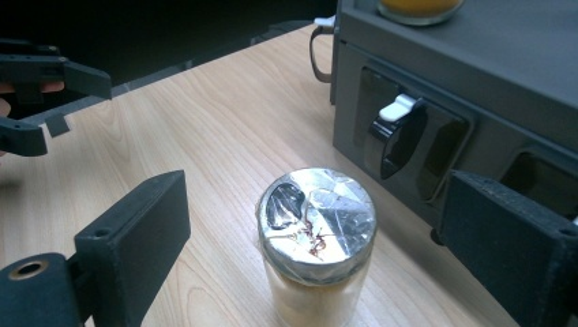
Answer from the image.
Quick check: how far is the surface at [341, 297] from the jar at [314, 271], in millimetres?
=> 36 mm.
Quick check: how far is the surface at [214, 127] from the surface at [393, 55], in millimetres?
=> 233 mm.
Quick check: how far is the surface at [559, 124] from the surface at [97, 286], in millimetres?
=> 204 mm.
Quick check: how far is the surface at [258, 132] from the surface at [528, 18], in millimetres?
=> 267 mm.
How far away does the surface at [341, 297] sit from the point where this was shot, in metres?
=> 0.146 m.
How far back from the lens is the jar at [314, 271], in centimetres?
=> 12.1 cm.
